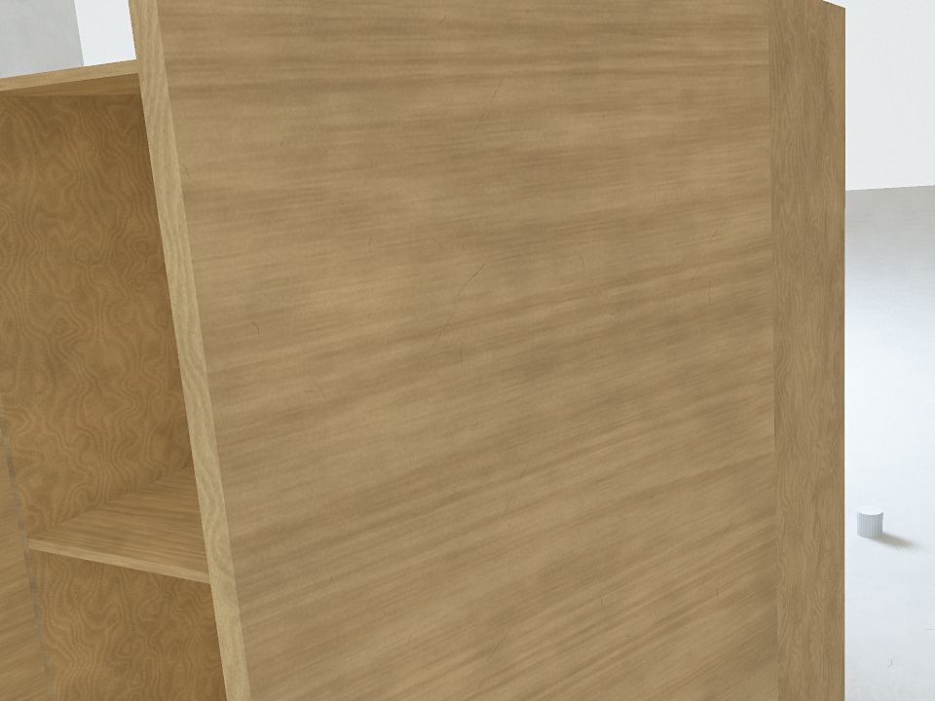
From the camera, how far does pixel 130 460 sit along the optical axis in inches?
26.38

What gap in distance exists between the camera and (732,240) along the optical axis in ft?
1.109

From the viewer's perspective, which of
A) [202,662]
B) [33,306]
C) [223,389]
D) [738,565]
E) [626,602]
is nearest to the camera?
[223,389]

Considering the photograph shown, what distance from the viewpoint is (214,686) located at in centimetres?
74.8

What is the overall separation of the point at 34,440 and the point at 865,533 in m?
0.892

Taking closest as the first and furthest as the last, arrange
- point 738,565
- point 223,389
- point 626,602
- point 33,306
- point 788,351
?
1. point 223,389
2. point 626,602
3. point 738,565
4. point 788,351
5. point 33,306

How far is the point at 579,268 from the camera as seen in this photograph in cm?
29.4

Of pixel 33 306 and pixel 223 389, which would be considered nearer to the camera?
pixel 223 389

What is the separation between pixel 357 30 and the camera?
23.8 cm

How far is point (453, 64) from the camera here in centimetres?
25.6

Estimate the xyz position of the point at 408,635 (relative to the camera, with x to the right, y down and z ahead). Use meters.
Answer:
(-0.015, 0.074, 0.269)

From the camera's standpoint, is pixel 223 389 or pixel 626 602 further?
pixel 626 602

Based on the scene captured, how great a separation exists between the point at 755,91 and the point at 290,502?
0.672ft

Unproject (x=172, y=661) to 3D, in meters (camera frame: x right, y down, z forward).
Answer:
(-0.203, 0.215, 0.711)

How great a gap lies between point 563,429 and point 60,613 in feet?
1.480

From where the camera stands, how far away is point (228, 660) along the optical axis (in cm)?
24.7

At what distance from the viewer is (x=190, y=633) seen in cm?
72.4

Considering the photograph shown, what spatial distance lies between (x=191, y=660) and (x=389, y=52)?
1.934 ft

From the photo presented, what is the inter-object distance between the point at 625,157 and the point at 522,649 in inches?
5.75

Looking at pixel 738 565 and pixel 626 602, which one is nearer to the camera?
pixel 626 602

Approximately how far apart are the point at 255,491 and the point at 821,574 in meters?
0.368

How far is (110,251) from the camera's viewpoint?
0.650 m

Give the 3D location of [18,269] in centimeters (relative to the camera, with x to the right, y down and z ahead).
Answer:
(-25.8, -4.7, 59.2)
